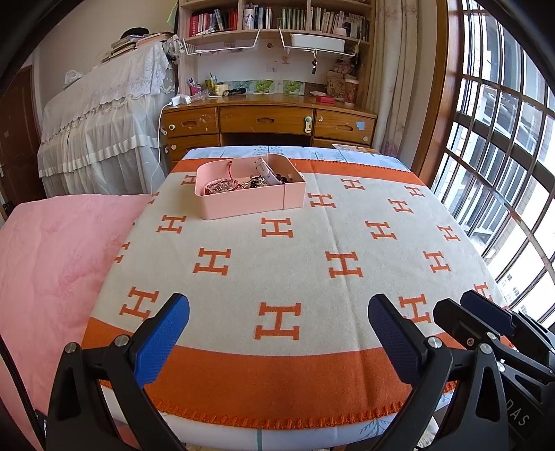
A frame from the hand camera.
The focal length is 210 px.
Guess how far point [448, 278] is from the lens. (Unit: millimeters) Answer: 250 mm
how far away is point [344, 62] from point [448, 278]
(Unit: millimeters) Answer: 1489 mm
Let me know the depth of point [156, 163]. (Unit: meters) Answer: 1.123 m
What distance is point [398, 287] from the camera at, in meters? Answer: 0.245 m
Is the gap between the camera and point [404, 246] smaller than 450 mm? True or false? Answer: true
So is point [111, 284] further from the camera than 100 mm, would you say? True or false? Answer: true
